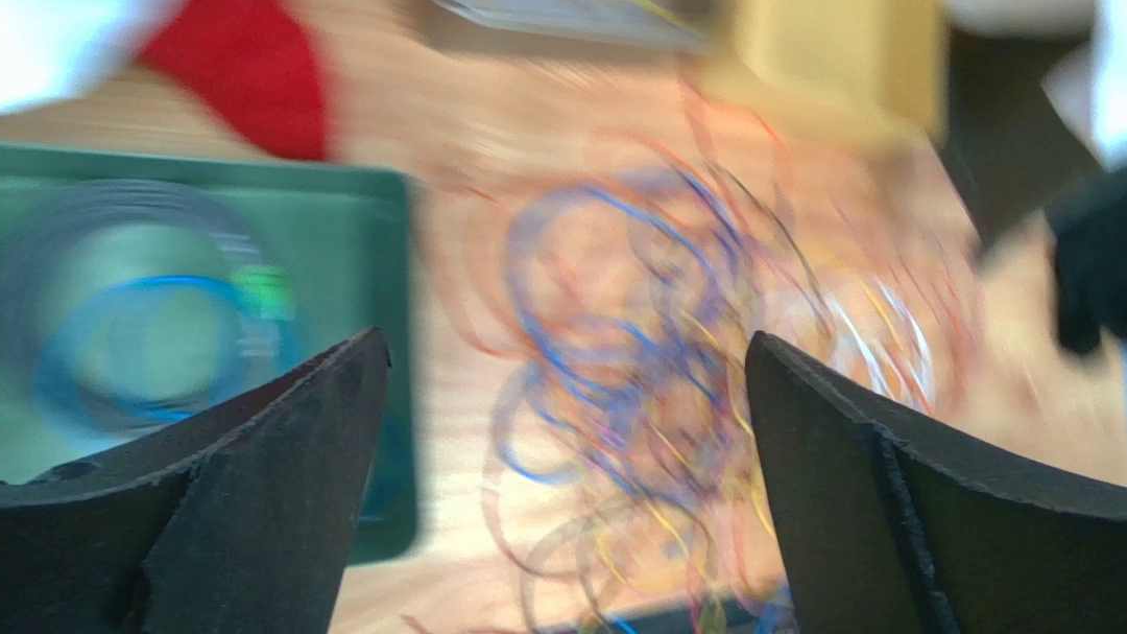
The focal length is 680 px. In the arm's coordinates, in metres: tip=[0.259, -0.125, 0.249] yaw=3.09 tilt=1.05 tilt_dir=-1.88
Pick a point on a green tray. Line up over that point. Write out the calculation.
Green tray: pixel (325, 214)
Going straight down, the gripper lands at: (382, 347)
Offset right in the image ≈ -0.034 m
Offset up in the image ≈ 0.069 m
Image right, in the arm's axes = (cos(yaw), sin(yaw)) = (cos(3.09), sin(3.09)) = (-0.999, 0.052)
Image up, in the arm's axes = (-sin(yaw), cos(yaw)) = (-0.052, -0.999)
Move = offset right × image right + offset up × image up = -0.034 × (-0.999, 0.052) + 0.069 × (-0.052, -0.999) = (0.030, -0.071) m
Goal = tip + move = (0.259, -0.125) + (0.030, -0.071) = (0.289, -0.196) m
Length of the move = √(0.030² + (-0.071)²) = 0.077 m
Already lined up (within 0.02 m)? 0.077 ≥ 0.02, so no
